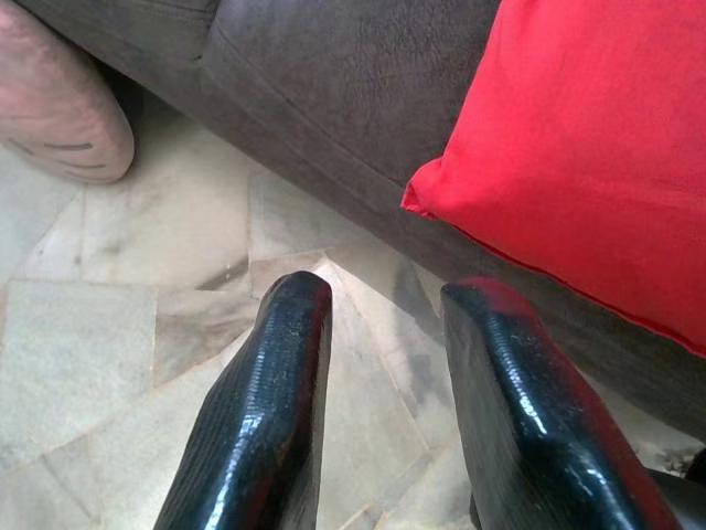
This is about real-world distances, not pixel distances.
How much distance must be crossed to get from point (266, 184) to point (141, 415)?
1.396 ft

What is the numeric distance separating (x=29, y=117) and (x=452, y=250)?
664 millimetres

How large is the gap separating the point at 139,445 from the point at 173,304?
22.4 centimetres

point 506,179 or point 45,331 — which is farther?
point 45,331

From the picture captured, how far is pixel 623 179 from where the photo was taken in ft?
0.610

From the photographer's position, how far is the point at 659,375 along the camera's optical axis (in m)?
0.317

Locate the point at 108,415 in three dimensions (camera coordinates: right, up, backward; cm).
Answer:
(-39.4, -24.6, -71.3)

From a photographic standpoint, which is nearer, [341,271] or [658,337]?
[658,337]

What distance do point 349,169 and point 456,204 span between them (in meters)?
0.131

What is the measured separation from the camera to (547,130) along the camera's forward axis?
0.670 feet

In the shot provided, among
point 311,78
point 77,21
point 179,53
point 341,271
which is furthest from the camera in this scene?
point 341,271

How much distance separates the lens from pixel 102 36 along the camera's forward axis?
469 millimetres

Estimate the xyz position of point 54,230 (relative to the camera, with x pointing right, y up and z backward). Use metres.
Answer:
(-0.553, 0.058, -0.821)

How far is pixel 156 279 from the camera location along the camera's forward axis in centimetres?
76.3

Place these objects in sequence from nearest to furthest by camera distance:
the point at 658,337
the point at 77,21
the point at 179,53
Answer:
the point at 658,337
the point at 179,53
the point at 77,21

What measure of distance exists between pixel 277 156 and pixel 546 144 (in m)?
0.273

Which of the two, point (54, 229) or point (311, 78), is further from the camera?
point (54, 229)

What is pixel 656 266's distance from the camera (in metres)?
0.197

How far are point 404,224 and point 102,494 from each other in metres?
0.657

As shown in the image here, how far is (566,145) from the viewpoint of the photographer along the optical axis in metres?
0.198

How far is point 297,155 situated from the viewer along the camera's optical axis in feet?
1.300

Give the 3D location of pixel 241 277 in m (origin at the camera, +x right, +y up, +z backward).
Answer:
(-0.189, -0.026, -0.743)

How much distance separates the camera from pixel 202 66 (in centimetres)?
40.0
